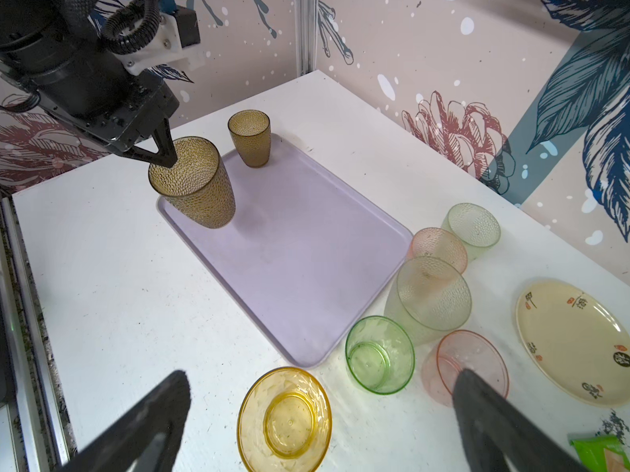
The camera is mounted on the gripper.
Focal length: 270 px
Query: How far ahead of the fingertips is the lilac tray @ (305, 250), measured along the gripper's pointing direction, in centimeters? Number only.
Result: 30.9
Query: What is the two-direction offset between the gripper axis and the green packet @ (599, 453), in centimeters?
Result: right: 30.6, down: 25.2
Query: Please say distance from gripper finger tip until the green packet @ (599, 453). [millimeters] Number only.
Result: 407
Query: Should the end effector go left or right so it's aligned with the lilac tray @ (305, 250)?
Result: left
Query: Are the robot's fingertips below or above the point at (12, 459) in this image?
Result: above
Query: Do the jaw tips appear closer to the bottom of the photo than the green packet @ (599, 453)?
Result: no
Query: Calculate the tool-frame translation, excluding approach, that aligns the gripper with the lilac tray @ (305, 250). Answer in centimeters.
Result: left: 2.4, down: 13.6
